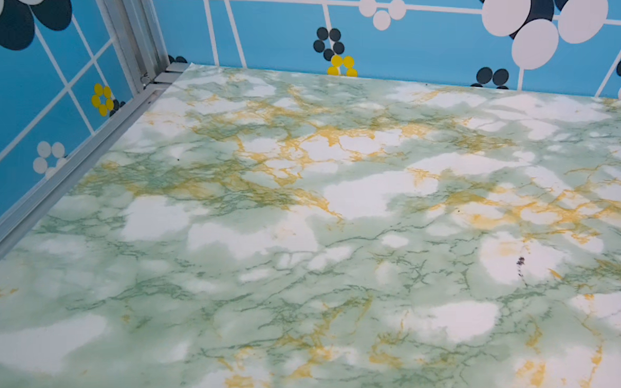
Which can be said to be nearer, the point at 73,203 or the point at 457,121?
the point at 73,203

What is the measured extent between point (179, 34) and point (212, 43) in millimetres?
38

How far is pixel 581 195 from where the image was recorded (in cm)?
25.6

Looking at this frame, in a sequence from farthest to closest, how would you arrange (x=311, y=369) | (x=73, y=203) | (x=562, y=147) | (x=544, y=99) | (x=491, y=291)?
(x=544, y=99) → (x=562, y=147) → (x=73, y=203) → (x=491, y=291) → (x=311, y=369)

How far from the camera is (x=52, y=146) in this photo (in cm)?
37.4

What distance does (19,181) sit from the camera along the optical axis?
13.69 inches

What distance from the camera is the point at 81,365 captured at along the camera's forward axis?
19.6 cm

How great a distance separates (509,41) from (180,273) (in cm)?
42.5

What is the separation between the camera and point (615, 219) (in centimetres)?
23.6

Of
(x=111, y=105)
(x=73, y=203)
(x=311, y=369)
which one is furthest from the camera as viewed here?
(x=111, y=105)

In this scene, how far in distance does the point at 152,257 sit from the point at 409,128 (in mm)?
237

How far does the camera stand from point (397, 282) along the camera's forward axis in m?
0.213

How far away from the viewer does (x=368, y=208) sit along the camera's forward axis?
0.262 metres

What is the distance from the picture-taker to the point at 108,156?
324mm

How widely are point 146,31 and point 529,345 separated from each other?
48.1 centimetres

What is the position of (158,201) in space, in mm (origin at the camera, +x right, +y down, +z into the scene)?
(-106, 5, 280)

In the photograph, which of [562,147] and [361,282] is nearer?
[361,282]

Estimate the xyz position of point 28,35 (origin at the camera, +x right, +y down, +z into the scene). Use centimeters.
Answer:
(-23.1, -12.3, 35.0)

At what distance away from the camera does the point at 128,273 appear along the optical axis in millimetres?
235

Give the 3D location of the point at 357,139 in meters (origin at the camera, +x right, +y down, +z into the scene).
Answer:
(0.046, -0.046, 0.326)

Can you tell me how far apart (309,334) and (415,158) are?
17.5 centimetres

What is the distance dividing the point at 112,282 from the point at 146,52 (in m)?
0.311

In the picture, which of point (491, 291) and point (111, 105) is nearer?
point (491, 291)
